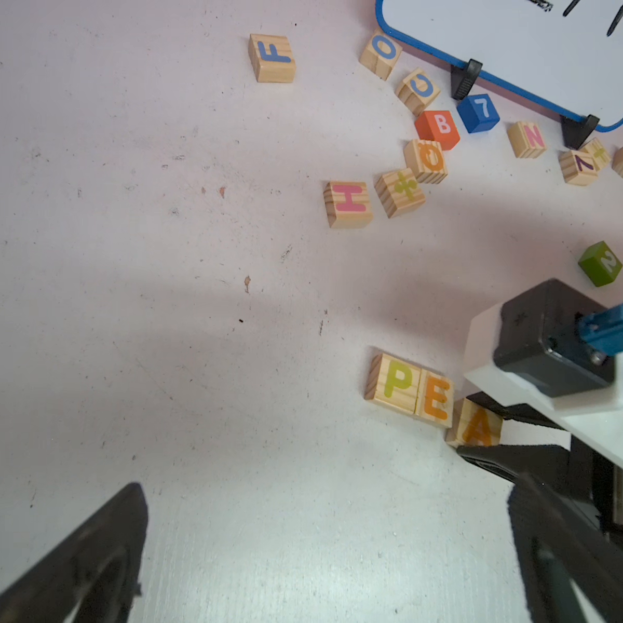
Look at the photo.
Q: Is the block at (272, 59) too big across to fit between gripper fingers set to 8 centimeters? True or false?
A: False
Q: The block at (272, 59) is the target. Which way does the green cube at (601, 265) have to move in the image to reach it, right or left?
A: Left
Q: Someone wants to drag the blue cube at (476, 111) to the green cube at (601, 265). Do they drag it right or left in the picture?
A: Right
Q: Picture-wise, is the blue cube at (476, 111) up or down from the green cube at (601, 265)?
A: Up
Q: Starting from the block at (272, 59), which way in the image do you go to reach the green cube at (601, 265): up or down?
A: Down
